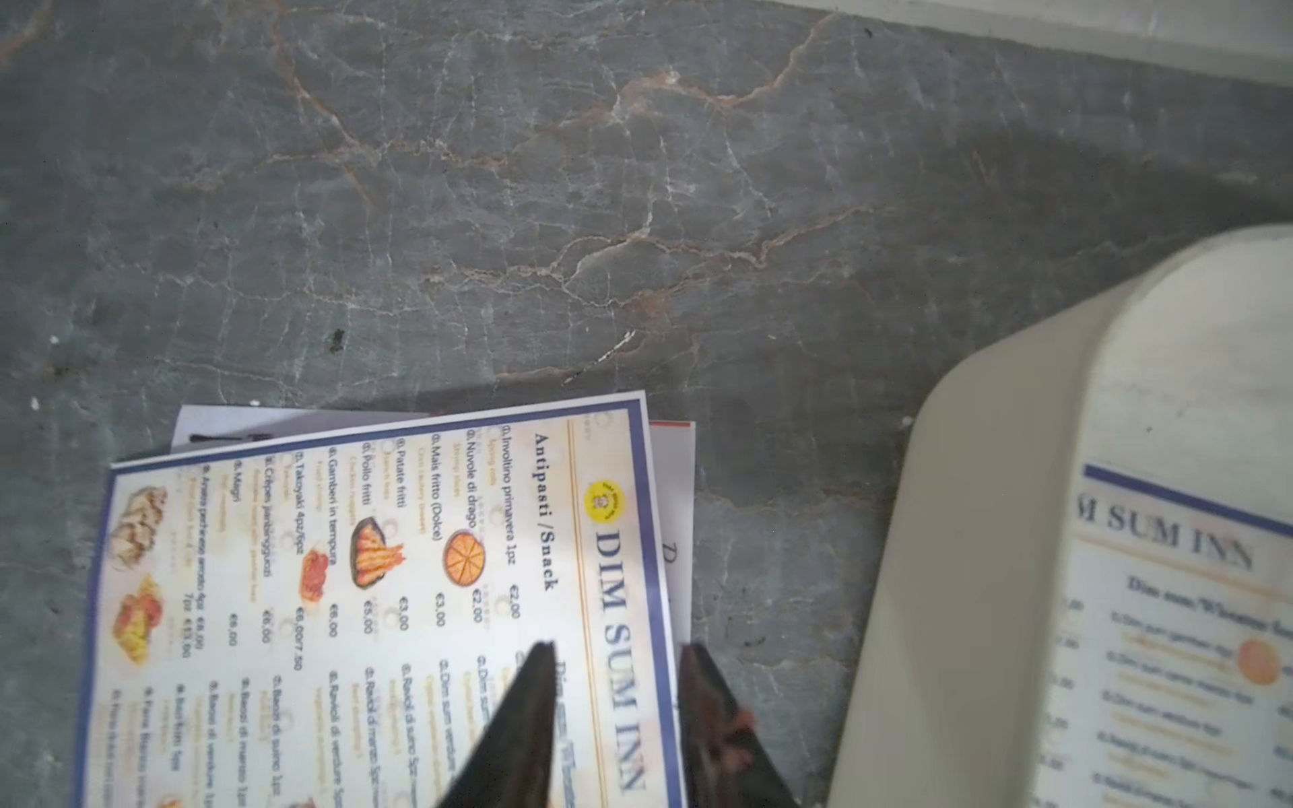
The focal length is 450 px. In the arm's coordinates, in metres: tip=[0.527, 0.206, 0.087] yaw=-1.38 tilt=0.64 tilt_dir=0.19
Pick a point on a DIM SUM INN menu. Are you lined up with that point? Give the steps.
DIM SUM INN menu: at (334, 584)
Going straight down, the gripper lands at: (625, 593)
Gap right in the picture ≈ -0.105 m
Gap up in the picture ≈ 0.002 m
Picture right, in the arm's axes = (cos(yaw), sin(yaw)) = (cos(-1.38), sin(-1.38)) = (0.190, -0.982)
Picture up, in the arm's axes = (-sin(yaw), cos(yaw)) = (0.982, 0.190)
Move = gap right × picture right + gap up × picture up = -0.105 × (0.190, -0.982) + 0.002 × (0.982, 0.190) = (-0.018, 0.103) m
New position = tip + move = (0.527, 0.206) + (-0.018, 0.103) = (0.509, 0.309) m
Distance to move = √((-0.018)² + 0.103²) = 0.105 m
Lined up (within 0.02 m)? 0.105 ≥ 0.02, so no
